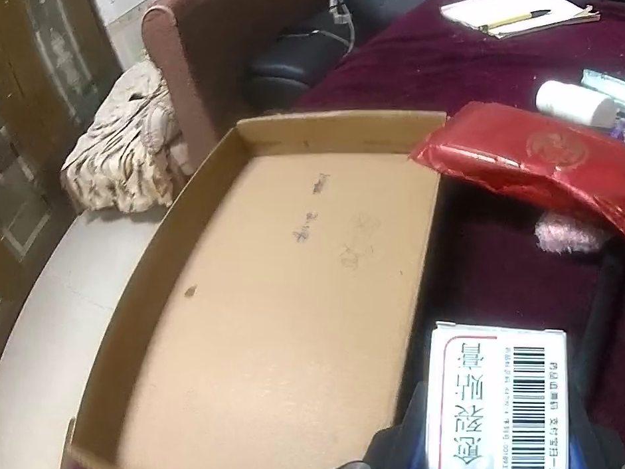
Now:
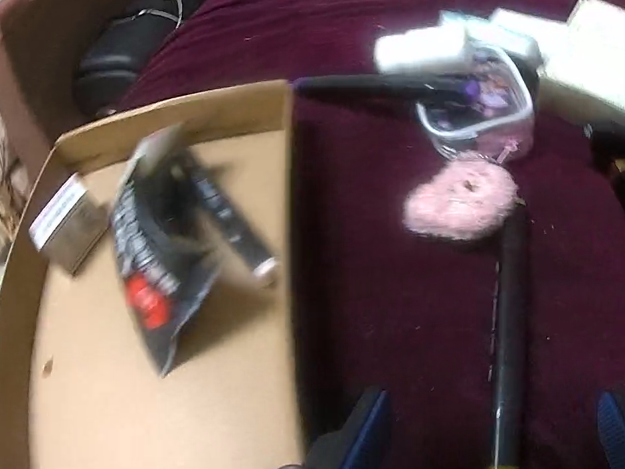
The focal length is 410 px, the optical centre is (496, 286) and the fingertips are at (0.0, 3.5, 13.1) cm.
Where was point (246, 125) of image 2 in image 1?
[405, 145]
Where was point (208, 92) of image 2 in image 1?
[376, 111]
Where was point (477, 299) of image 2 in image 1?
[574, 315]
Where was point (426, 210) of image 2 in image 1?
[545, 234]
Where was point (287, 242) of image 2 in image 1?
[426, 244]
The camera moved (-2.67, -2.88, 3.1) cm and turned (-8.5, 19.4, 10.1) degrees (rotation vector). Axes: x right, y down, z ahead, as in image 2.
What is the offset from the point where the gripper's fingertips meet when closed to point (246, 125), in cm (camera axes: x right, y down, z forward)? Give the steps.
In image 1: (405, 145)
Lens distortion: too large to triangulate
Estimated depth ~ 22.5 cm
Right of the camera ~ -17.1 cm
Down from the camera ~ -10.9 cm
Offset = (right, down, depth) - fingertips = (-17.1, -10.9, 22.5) - (0.0, 3.5, 13.1) = (-17.1, -14.4, 9.4) cm
Between the fingers? no
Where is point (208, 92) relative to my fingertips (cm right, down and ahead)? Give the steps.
In image 1: (376, 111)
Lens distortion: too large to triangulate
Estimated depth ~ 19.5 cm
Right of the camera ~ -18.7 cm
Down from the camera ~ -12.6 cm
Offset = (right, down, depth) - fingertips = (-18.7, -12.6, 19.5) - (0.0, 3.5, 13.1) = (-18.7, -16.1, 6.4) cm
Between the fingers? no
